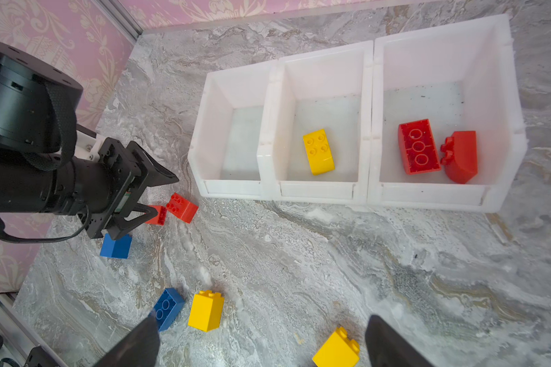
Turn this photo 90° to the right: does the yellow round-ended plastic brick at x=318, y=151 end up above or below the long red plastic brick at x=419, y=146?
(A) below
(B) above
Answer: (B)
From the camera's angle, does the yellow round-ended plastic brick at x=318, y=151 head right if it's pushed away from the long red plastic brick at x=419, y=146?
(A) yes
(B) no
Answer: (B)
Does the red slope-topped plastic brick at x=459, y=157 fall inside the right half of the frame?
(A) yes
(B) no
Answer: (A)
